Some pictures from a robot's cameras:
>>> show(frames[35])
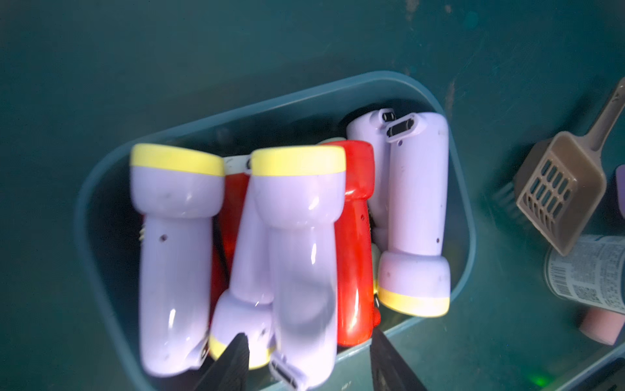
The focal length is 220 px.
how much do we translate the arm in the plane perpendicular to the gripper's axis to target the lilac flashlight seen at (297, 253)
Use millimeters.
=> Translate 6 millimetres to the left and 20 millimetres up.
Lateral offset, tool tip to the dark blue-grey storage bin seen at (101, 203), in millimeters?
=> Best guess: 121 millimetres to the left.
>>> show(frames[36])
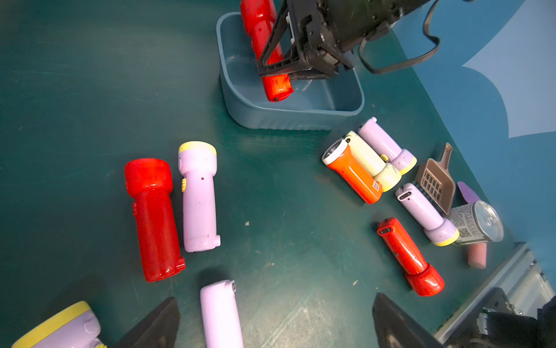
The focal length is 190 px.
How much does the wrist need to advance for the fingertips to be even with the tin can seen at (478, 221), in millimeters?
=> 213 millimetres from the fingertips.
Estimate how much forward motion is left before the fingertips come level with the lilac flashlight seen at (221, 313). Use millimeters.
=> I'd say 55 millimetres.
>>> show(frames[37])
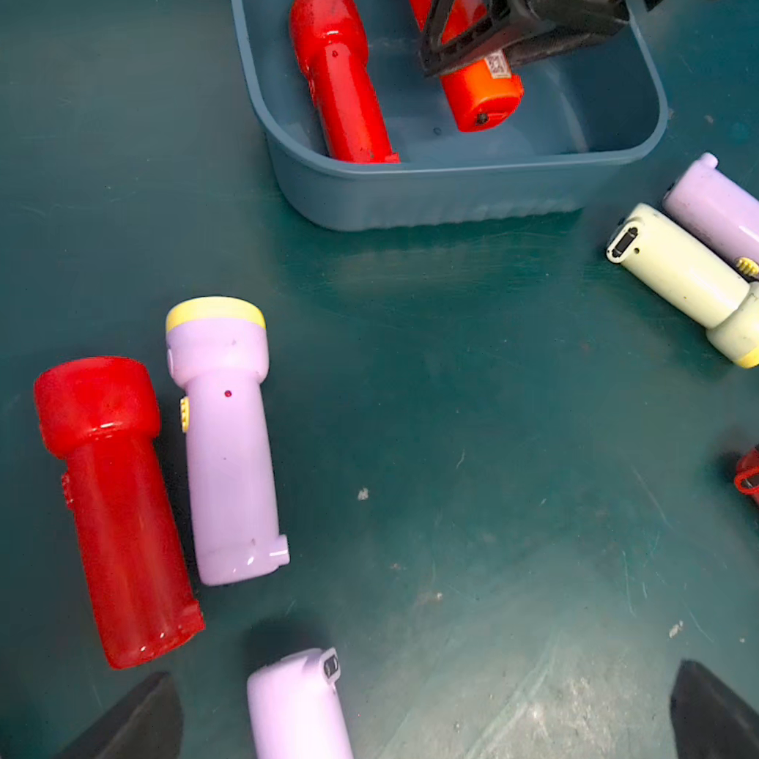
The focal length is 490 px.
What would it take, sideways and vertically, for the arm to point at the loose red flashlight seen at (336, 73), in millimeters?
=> Needs 49 millimetres to the left and 107 millimetres up to point at the loose red flashlight seen at (336, 73).
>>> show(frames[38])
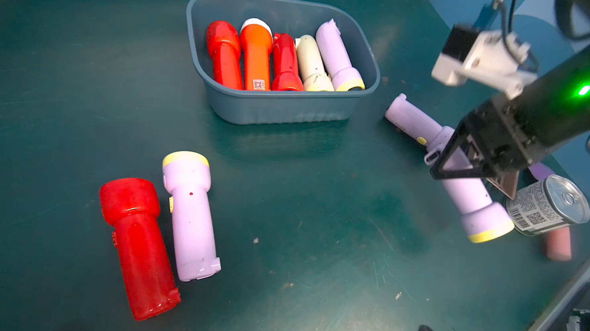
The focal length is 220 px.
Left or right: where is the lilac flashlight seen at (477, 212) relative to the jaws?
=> The lilac flashlight seen at (477, 212)? right.
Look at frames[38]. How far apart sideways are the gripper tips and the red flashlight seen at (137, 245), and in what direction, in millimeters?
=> I'd say 143 millimetres to the left.
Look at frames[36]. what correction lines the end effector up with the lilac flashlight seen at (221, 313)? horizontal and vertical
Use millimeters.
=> Slide 54 millimetres to the left and 110 millimetres down.
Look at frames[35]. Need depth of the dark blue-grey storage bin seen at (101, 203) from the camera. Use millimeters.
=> It's about 126 millimetres away.
